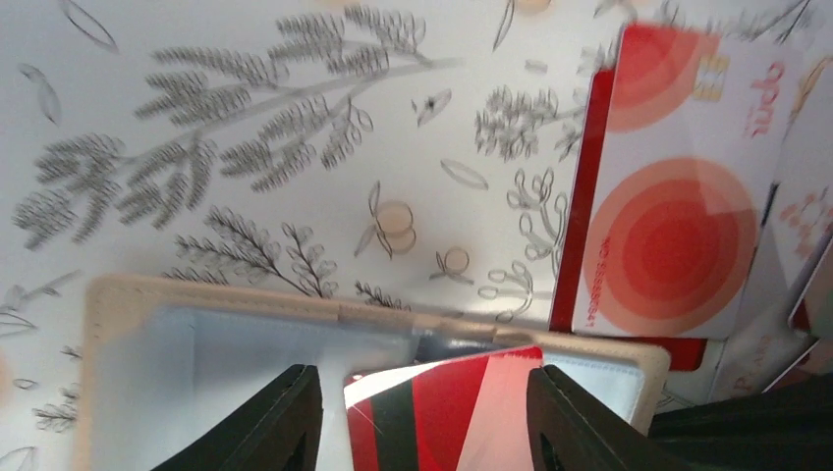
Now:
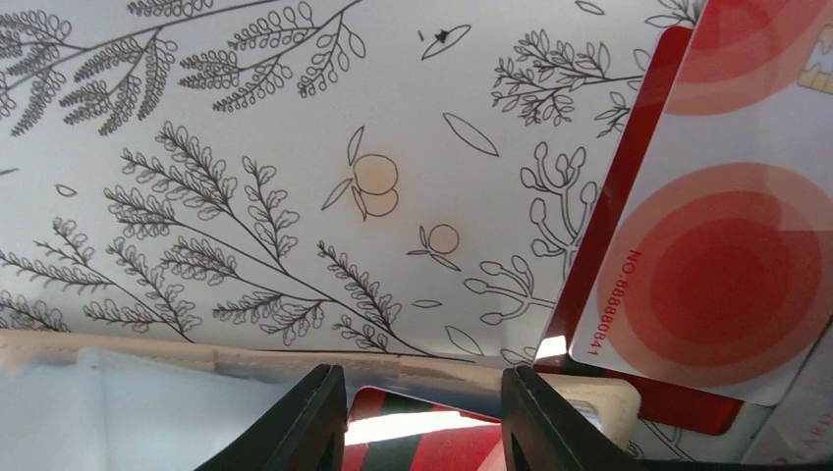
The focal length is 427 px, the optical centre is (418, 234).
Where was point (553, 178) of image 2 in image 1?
[532, 196]
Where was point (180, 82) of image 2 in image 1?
[221, 172]
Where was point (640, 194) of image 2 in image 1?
[601, 195]
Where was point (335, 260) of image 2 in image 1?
[371, 295]
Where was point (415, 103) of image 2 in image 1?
[417, 157]
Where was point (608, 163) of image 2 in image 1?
[572, 177]
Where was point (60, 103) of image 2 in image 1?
[116, 207]
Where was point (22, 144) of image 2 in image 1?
[84, 249]
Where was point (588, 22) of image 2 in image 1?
[536, 79]
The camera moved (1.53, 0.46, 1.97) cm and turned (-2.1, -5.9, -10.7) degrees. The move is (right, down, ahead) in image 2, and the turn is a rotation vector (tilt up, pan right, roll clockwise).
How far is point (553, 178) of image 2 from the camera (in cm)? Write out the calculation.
Same point in image 1: (532, 196)
Lens distortion: small
With the camera's turn undone = (532, 196) rotated by (2.1, 5.9, 10.7) degrees = (588, 206)
Parallax in x = 588 − 553 = 35 px
Pixels from centre = 588 − 418 = 170 px
Depth = (focal length × move right − pixels from centre × move ahead) ÷ parallax = (427 × 1.53 − 170 × 1.97) ÷ 35 = (653.31 − 334.9) ÷ 35 = 318.41 ÷ 35 = 9.1 cm
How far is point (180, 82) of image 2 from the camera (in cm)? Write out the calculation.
Same point in image 1: (221, 172)
Lens distortion: small
With the camera's turn undone = (221, 172) rotated by (2.1, 5.9, 10.7) degrees = (286, 128)
Parallax in x = 286 − 180 = 106 px
Pixels from centre = 286 − 418 = -132 px
Depth = (focal length × move right − pixels from centre × move ahead) ÷ parallax = (427 × 1.53 − (-132) × 1.97) ÷ 106 = (653.31 − (-260.04)) ÷ 106 = 913.35 ÷ 106 = 8.6 cm
